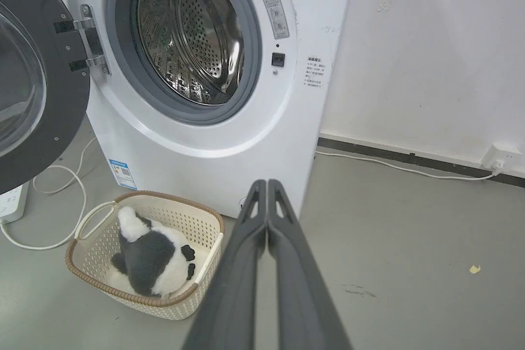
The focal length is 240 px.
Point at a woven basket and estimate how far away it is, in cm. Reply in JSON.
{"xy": [179, 213], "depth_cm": 61.4}
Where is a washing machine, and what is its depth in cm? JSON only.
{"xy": [194, 76], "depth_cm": 77.3}
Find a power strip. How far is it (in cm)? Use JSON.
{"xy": [6, 204], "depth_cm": 71.8}
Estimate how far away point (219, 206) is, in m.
0.688
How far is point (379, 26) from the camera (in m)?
0.751
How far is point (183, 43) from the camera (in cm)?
68.0
